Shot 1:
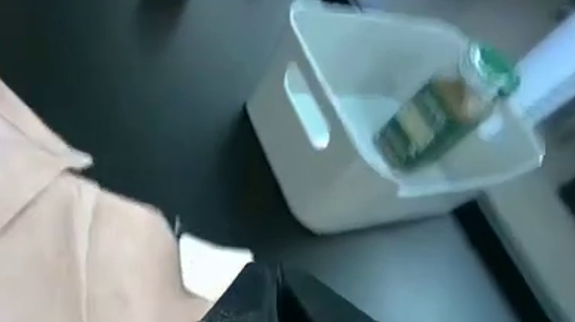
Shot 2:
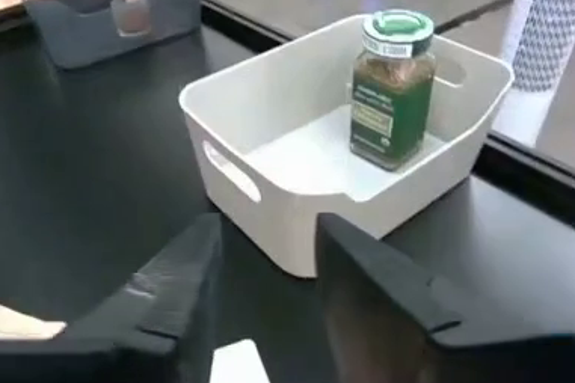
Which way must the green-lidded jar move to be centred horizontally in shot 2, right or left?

Left.

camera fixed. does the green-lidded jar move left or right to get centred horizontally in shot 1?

Left.

